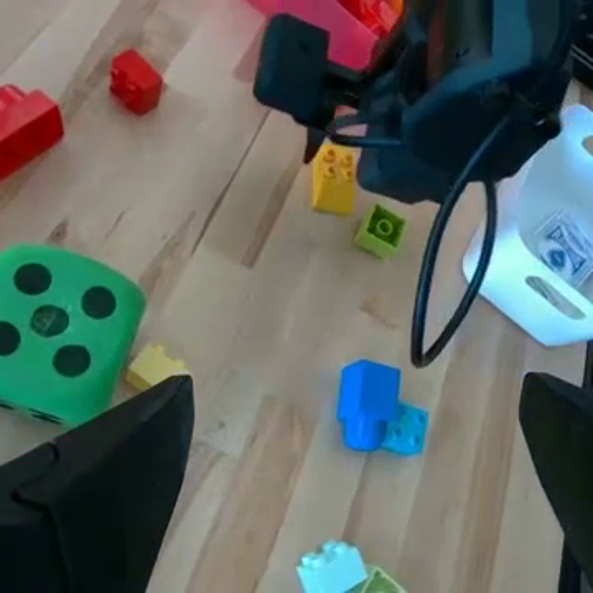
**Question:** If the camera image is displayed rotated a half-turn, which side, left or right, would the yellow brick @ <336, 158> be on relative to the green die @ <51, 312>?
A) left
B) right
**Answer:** A

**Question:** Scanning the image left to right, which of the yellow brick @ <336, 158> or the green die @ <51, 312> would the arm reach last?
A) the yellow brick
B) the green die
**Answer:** A

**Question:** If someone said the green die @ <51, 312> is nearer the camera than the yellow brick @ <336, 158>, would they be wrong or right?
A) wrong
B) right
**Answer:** B

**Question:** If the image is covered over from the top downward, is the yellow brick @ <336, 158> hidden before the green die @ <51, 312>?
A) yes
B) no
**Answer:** A

